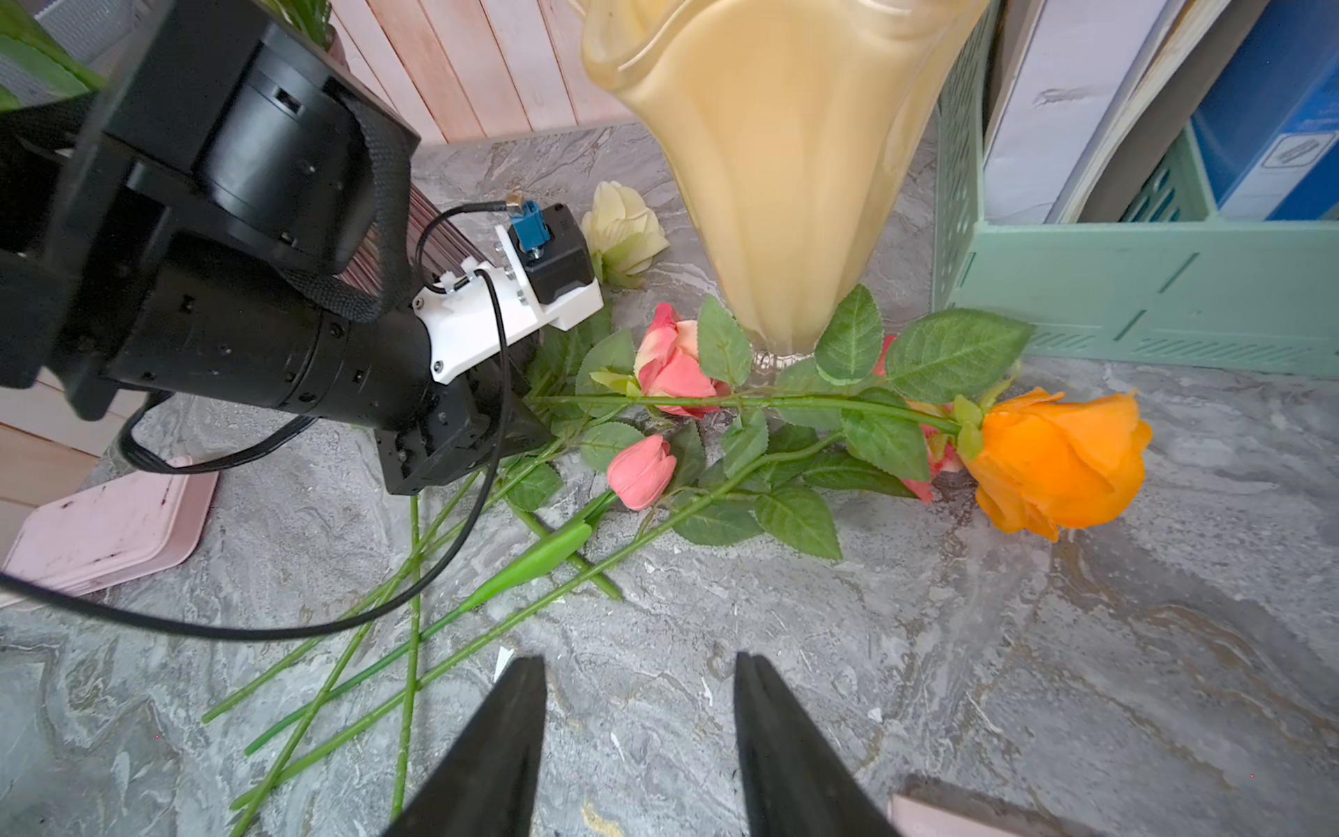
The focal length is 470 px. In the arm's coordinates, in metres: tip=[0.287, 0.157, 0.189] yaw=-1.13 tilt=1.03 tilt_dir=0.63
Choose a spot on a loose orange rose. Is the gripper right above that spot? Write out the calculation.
Loose orange rose: at (1057, 464)
Where the gripper would land: (748, 700)
Error right in the image ≈ 0.146 m
Error up in the image ≈ 0.080 m
Image right, in the arm's axes = (cos(yaw), sin(yaw)) = (cos(-1.13), sin(-1.13)) = (0.427, -0.904)
Image up, in the arm's axes = (-sin(yaw), cos(yaw)) = (0.904, 0.427)
Move = error right × image right + error up × image up = 0.146 × (0.427, -0.904) + 0.080 × (0.904, 0.427) = (0.135, -0.098) m
Goal = tip + move = (0.287, 0.157) + (0.135, -0.098) = (0.422, 0.059) m
Distance to move = √(0.135² + (-0.098)²) = 0.167 m
Lined up (within 0.02 m)? 0.167 ≥ 0.02, so no
